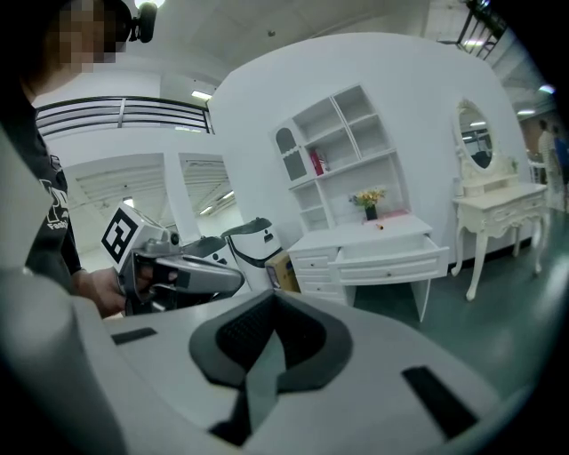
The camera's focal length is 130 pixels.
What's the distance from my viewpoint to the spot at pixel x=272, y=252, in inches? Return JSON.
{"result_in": 59.6}

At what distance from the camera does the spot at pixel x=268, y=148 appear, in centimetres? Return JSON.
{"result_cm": 158.0}

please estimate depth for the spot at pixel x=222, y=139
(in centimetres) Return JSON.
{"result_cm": 201.3}

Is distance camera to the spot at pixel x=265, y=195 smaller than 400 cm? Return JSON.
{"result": true}

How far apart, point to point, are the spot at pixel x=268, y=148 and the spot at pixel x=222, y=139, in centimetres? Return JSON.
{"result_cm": 109.1}

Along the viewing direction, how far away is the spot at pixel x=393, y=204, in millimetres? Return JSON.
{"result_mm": 1029}

